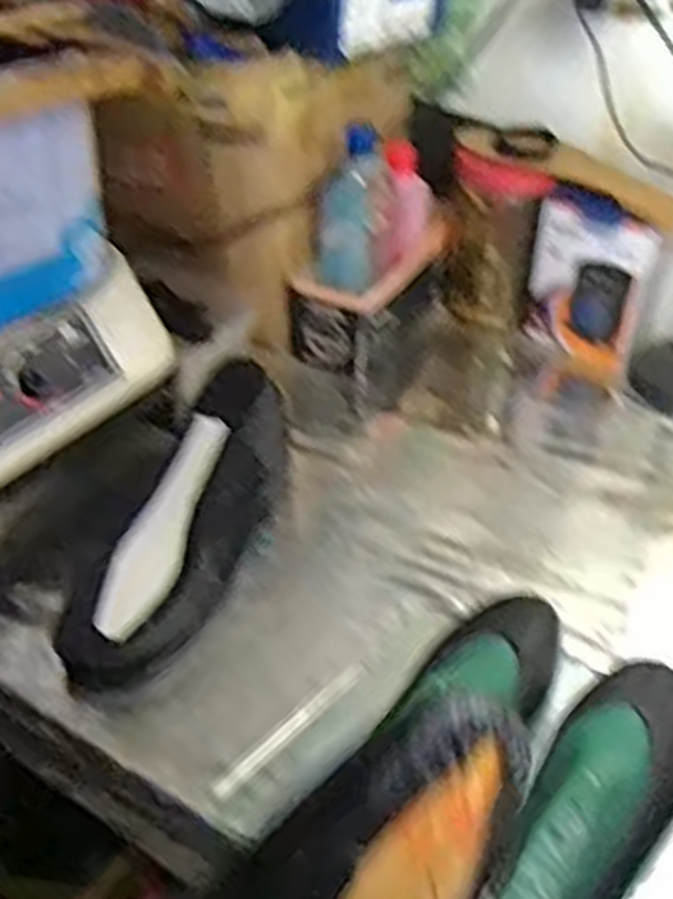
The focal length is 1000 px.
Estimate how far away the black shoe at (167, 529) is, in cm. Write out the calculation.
Opposite edges: (279, 388), (76, 687)
Physical span across the view ≈ 25.6 cm
Span in pixels = √((279 − 76)² + (687 − 388)²) = 361 px
Distance from the camera = focal length × physical span ÷ span in pixels = 1000 × 25.6 ÷ 361 = 70.9 cm
